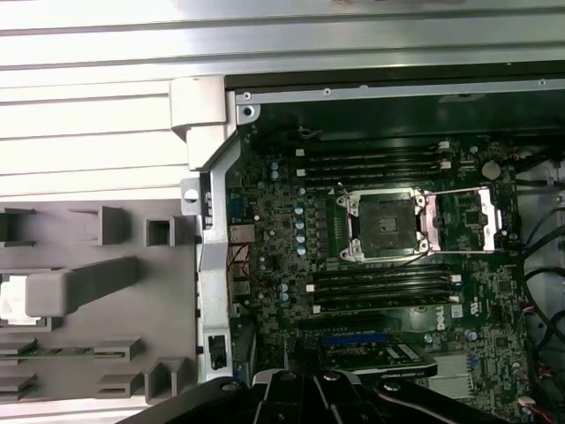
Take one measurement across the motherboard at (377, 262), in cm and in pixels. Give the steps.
True size ≈ 22.9 cm
Edge pixels: (375, 378), (381, 140)
Size in pixels = sqrt((381 - 375)^2 + (378 - 140)^2) = 238 px
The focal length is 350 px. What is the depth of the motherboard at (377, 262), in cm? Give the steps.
Depth = focal length * true size / size in pixels = 350 * 22.9 / 238 = 33.7 cm
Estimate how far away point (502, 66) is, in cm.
21.8
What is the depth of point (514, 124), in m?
0.341
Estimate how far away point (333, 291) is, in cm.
35.9
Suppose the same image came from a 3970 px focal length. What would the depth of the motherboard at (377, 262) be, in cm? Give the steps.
Depth = focal length * true size / size in pixels = 3970 * 22.9 / 238 = 382.0 cm
